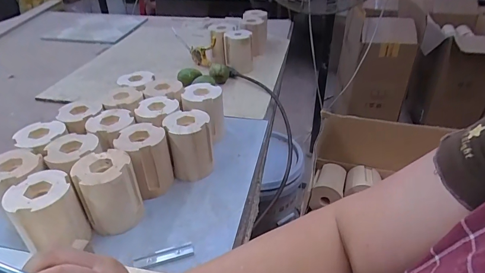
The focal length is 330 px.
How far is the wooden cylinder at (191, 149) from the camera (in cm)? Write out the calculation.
Edges: (187, 110), (187, 181)
True size ≈ 12.3 cm
Apparent size = 181 - 110 = 71 px
Depth = focal length · true size / apparent size = 330 · 12.3 / 71 = 57.2 cm
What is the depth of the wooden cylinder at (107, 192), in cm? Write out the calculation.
Edges: (93, 152), (120, 234)
True size ≈ 12.6 cm
Apparent size = √((120 - 93)² + (234 - 152)²) = 86 px
Depth = focal length · true size / apparent size = 330 · 12.6 / 86 = 48.3 cm
